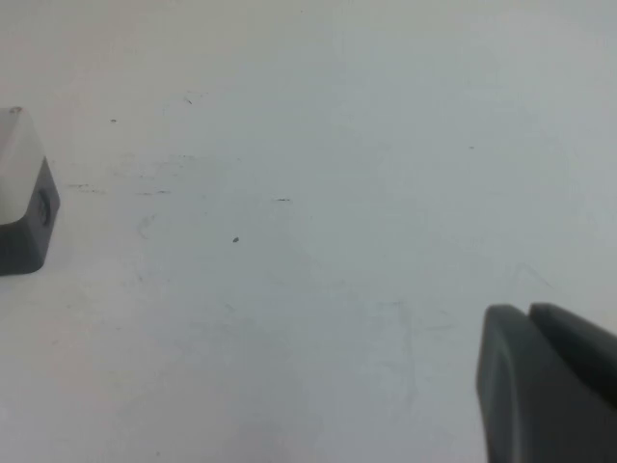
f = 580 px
Prompt: What's the depth to the box at (21, 207)?
Response: approximately 296 mm

Prompt: how far away is the surface at (132, 66) from the camera in this shot
Response: approximately 485 mm

Prompt: Depth of the surface at (59, 308) from the viewer?
Response: approximately 299 mm

Prompt: What is the depth value of the surface at (222, 42)?
Response: approximately 515 mm

Prompt: Depth reading at the surface at (538, 129)?
Response: approximately 402 mm

Prompt: What's the length of the vector from the surface at (466, 271) to the box at (21, 207)?
Response: approximately 229 mm

Prompt: Camera distance of the surface at (405, 417)?
Response: approximately 243 mm

Prompt: closest to cam between the surface at (466, 271) and the surface at (58, 149)?
Response: the surface at (466, 271)

